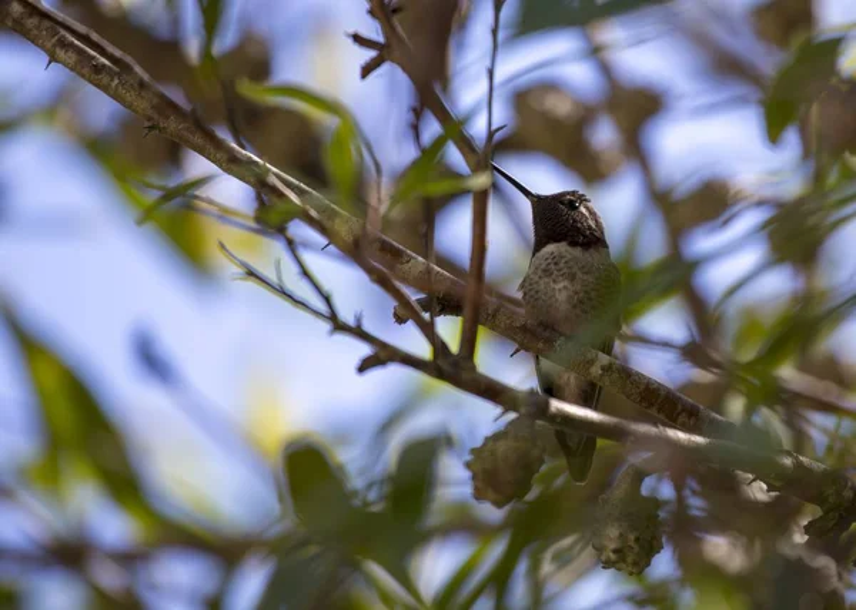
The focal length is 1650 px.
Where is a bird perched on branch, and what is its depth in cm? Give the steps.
Pixel: (571, 301)
Edges: (562, 193), (585, 481)
Apparent span = √((585 − 562)² + (481 − 193)²) = 289 px
Physical span ≈ 8.7 cm
Depth = focal length × physical span ÷ apparent span = 1650 × 8.7 ÷ 289 = 49.7 cm
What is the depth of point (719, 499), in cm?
38.0
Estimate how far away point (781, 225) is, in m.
0.342
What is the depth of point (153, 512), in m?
0.518
